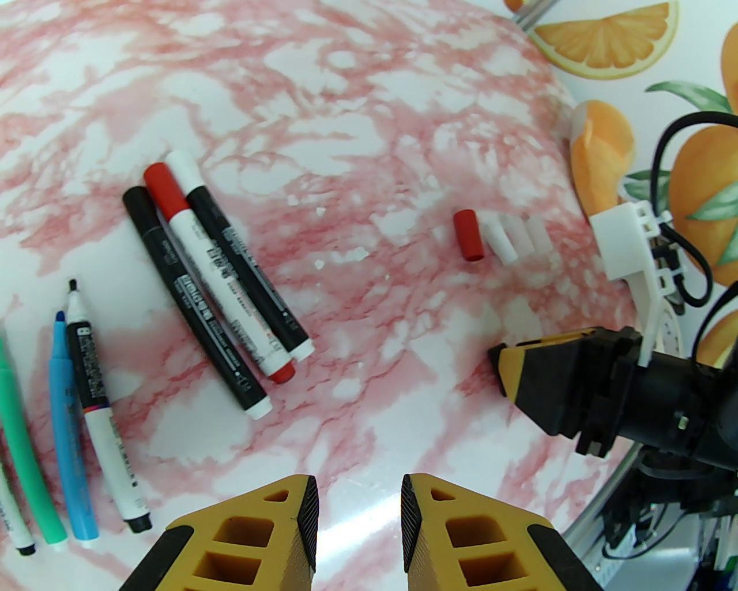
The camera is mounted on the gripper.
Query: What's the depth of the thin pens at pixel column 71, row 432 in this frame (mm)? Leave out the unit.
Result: 139
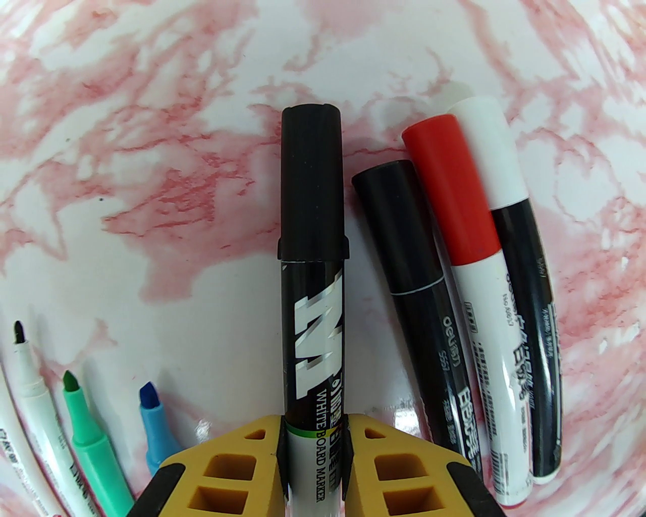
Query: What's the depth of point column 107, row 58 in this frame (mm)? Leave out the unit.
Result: 86
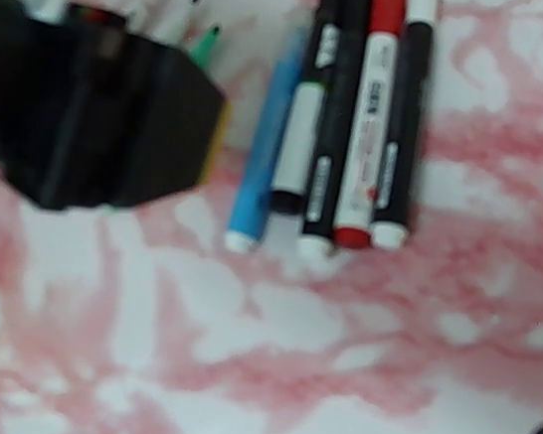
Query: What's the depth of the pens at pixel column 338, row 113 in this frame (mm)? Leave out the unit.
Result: 308
